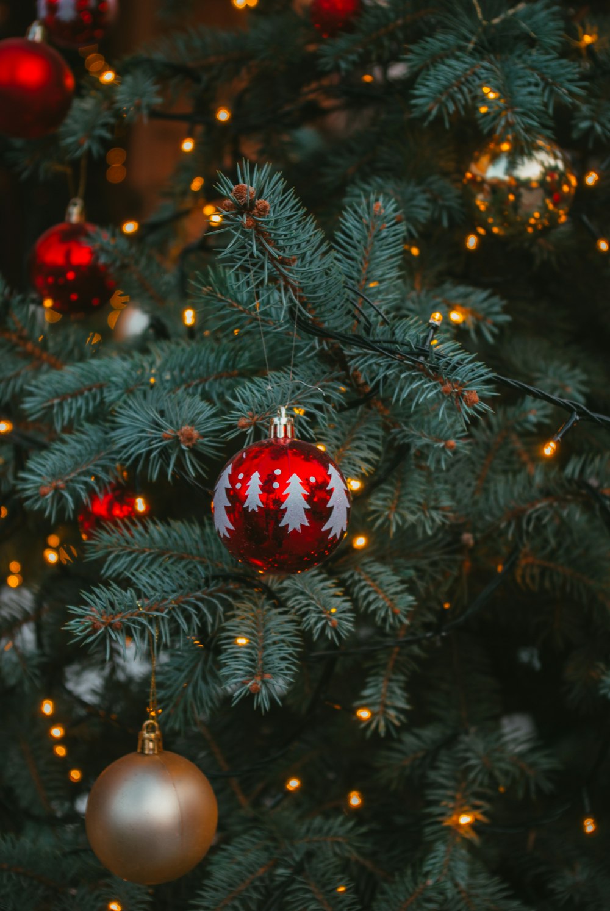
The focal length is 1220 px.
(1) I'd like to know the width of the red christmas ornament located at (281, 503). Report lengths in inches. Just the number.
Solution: 2.3
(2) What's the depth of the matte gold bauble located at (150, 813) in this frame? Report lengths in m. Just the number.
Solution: 0.559
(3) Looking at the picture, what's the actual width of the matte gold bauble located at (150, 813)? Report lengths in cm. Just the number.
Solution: 6.0
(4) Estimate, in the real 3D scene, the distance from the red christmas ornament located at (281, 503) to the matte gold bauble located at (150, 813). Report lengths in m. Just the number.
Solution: 0.162
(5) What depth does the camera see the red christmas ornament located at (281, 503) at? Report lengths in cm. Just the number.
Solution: 51.5
